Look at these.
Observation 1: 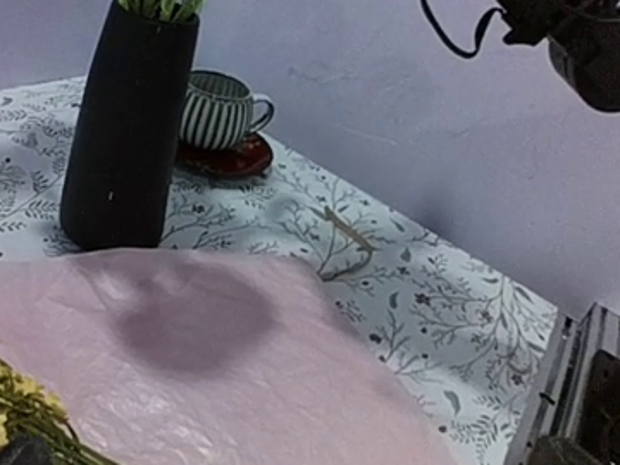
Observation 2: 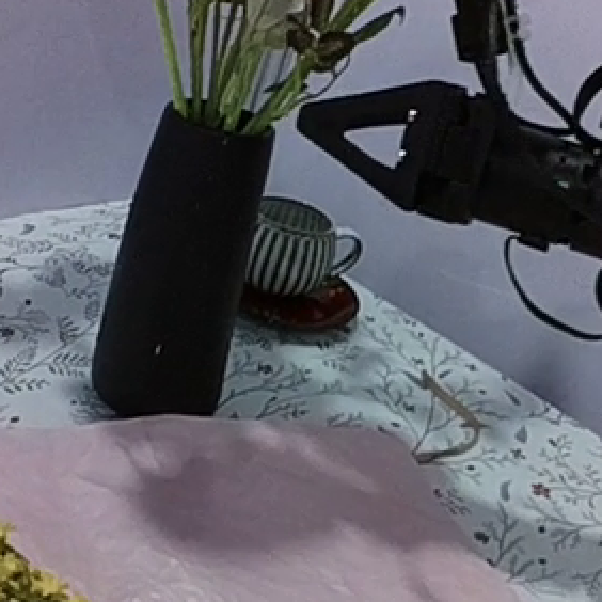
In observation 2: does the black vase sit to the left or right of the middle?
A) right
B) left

B) left

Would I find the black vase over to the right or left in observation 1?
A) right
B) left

B) left

